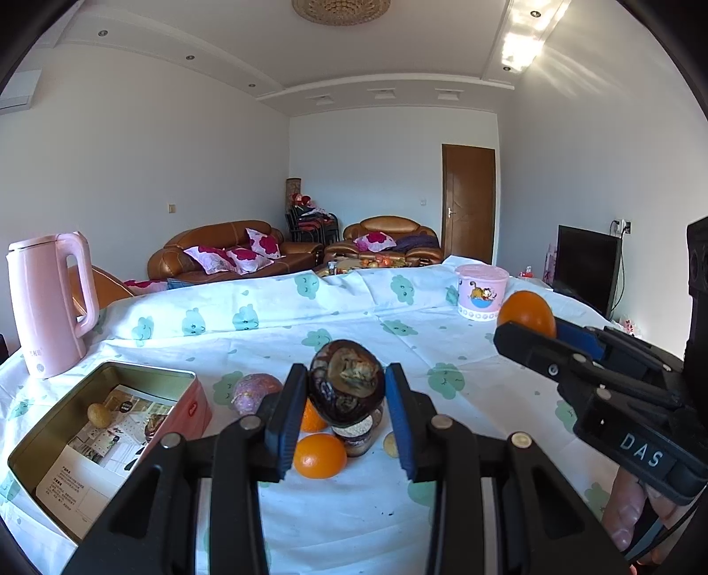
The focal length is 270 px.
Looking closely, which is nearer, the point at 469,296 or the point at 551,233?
the point at 469,296

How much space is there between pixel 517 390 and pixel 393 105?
474.6cm

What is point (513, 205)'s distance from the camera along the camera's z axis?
10.227ft

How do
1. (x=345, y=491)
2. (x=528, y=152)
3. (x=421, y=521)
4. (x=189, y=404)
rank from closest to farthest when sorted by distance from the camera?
(x=421, y=521)
(x=345, y=491)
(x=189, y=404)
(x=528, y=152)

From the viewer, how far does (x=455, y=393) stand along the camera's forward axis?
26.2cm

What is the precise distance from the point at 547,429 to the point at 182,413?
33.4 centimetres

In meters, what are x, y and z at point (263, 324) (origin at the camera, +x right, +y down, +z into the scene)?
(-0.137, 0.036, 0.431)

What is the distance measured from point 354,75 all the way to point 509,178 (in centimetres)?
264.7

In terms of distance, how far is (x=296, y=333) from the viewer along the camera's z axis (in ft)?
1.341

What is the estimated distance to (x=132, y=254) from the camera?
1.866 m

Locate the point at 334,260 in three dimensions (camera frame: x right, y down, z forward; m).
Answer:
(-0.146, -0.523, 3.312)

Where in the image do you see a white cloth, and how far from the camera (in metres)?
(354, 304), 0.470 metres

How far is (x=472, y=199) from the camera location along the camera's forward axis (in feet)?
12.420

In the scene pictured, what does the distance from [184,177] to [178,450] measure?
314.1 cm

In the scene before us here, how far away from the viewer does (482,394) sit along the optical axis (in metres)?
0.257

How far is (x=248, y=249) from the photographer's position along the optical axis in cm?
276.4

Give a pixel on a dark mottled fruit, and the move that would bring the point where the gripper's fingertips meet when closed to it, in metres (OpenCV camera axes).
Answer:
[346,385], offset (0.000, 0.000, -0.021)

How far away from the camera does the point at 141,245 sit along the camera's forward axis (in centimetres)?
194.9

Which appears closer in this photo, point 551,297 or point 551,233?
point 551,297
